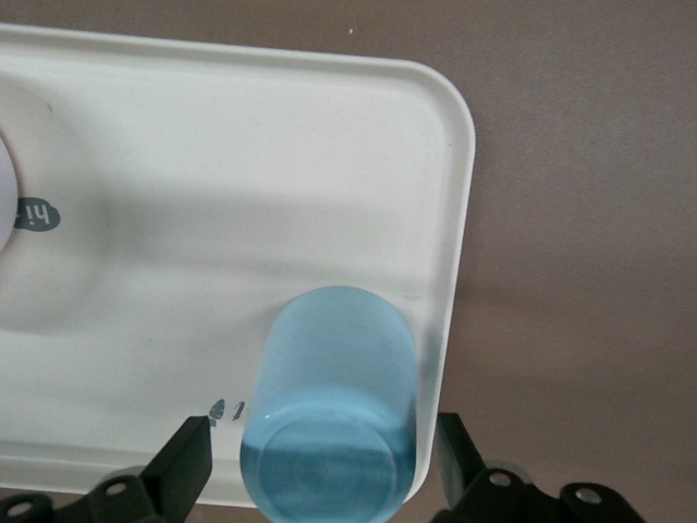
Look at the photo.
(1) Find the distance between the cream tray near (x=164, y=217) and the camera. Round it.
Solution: 20 centimeters.
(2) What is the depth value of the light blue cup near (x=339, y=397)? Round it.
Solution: Depth: 13 centimeters.
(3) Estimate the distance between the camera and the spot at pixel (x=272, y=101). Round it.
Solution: Approximately 18 centimeters.
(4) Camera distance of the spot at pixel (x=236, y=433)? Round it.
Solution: 22 centimeters from the camera.
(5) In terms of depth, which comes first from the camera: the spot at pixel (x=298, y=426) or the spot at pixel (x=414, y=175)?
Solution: Going with the spot at pixel (x=298, y=426).
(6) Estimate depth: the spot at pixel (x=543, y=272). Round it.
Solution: Its depth is about 20 centimeters.
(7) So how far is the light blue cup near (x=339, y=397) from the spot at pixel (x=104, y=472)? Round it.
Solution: They're about 18 centimeters apart.
